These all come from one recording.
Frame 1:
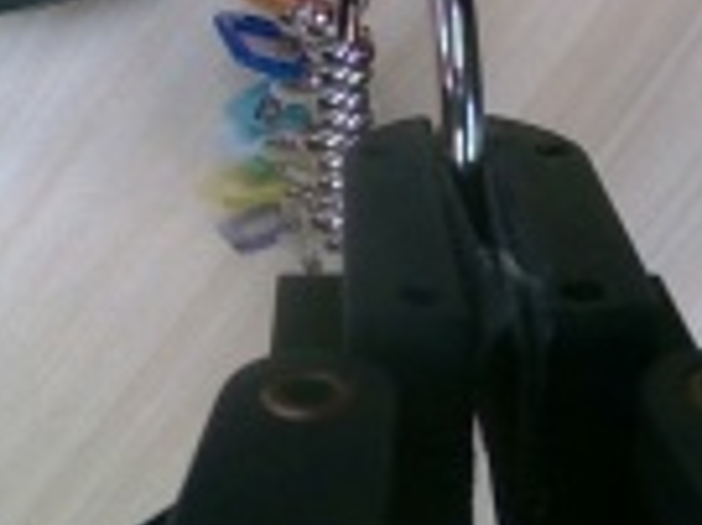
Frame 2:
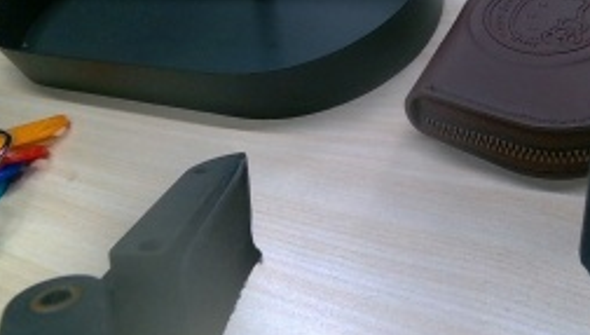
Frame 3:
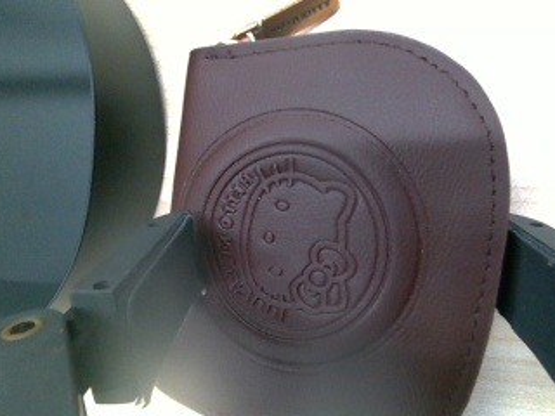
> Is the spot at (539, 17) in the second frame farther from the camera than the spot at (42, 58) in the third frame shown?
yes
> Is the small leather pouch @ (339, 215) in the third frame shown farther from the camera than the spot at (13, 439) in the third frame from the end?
no
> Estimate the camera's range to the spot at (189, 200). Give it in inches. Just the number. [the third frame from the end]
11.2
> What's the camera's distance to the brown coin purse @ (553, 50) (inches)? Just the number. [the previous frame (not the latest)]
6.9
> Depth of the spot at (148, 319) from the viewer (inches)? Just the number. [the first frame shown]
11.4
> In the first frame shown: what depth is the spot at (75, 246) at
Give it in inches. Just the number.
11.2
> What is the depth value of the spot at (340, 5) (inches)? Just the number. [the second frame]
10.9
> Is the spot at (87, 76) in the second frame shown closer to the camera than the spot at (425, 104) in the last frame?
no
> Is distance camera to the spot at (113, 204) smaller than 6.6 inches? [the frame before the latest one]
no
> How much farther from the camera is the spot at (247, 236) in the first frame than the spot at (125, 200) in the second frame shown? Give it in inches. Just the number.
1.8
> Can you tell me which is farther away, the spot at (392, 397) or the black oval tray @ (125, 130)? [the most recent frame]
black oval tray @ (125, 130)
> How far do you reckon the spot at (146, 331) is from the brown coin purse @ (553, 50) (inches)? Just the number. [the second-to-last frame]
6.5
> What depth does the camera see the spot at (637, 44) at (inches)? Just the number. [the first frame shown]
11.2
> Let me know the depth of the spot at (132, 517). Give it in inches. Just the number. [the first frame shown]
11.9
